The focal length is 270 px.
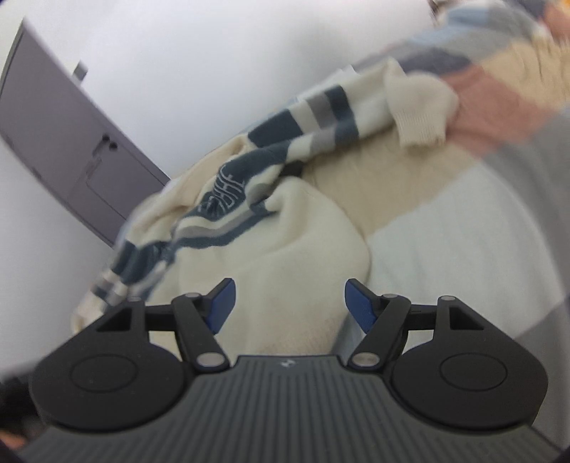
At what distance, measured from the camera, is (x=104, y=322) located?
2.59 inches

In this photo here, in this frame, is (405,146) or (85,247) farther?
(85,247)

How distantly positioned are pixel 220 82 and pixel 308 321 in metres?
1.15

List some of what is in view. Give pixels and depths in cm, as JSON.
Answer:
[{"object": "bedspread", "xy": [463, 242], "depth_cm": 19.2}]

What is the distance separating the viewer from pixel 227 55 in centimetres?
95.3

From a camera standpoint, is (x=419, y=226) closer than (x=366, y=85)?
Yes

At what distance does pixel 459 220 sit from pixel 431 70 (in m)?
0.36

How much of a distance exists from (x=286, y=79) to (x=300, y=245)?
3.347 ft

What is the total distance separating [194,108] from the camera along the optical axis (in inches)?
43.97

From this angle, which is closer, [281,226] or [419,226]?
[419,226]

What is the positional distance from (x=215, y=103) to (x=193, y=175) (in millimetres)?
748

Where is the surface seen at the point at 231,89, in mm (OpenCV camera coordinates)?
(-270, -608, 1066)

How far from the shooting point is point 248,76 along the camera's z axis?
1.03 metres

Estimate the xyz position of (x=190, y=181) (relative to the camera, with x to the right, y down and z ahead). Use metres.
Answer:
(-0.212, -0.090, 0.527)

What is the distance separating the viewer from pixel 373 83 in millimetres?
376

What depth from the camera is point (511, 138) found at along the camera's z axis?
20.5 cm

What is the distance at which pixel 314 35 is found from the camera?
0.90 m

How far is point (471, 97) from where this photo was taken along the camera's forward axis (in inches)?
11.24
